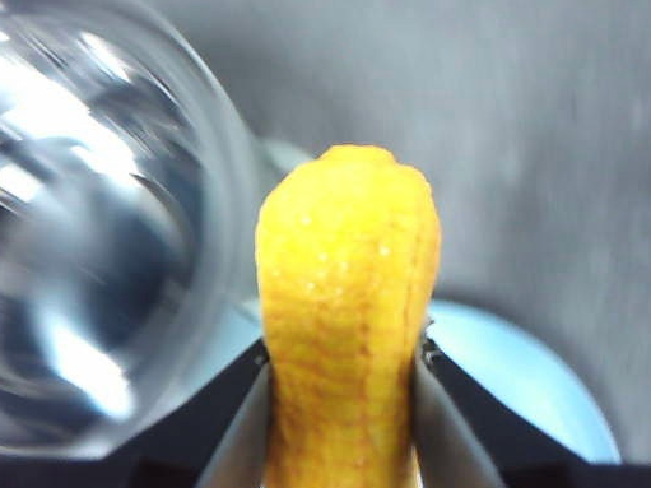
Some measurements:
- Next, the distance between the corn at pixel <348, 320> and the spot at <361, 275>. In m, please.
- They're about 0.008 meters apart.
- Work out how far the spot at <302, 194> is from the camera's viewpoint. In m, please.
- 0.110 meters, roughly.
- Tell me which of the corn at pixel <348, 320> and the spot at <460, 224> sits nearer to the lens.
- I'd say the corn at pixel <348, 320>.
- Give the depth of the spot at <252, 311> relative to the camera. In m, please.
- Roughly 0.221 meters.
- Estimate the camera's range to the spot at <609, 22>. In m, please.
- It's roughly 0.368 meters from the lens.
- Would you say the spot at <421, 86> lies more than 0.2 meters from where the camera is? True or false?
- true
